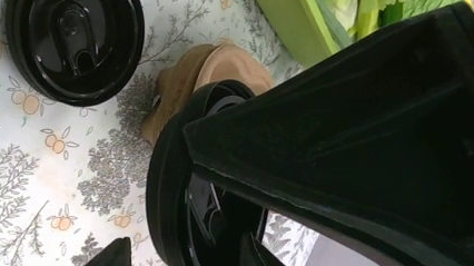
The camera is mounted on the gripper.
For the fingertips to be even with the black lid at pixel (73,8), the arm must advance 7.1 inches.
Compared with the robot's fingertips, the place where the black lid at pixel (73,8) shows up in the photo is higher.
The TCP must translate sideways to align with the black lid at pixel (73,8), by 2.8 inches left.
